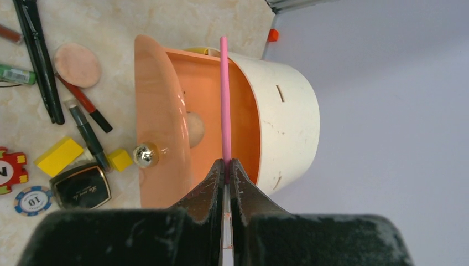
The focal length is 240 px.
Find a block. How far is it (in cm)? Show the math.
Position in the image: (62, 153)
Endpoints: (51, 147), (66, 165)
Size in pixels = √((66 − 51)² + (165 − 147)²) = 23 px
Real size ≈ 3.1 cm
Distance from the camera = focal length × real size / size in pixels = 240 × 3.1 / 23 = 32.3 cm
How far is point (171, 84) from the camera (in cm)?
18.8
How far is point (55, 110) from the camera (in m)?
0.313
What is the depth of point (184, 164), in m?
0.193
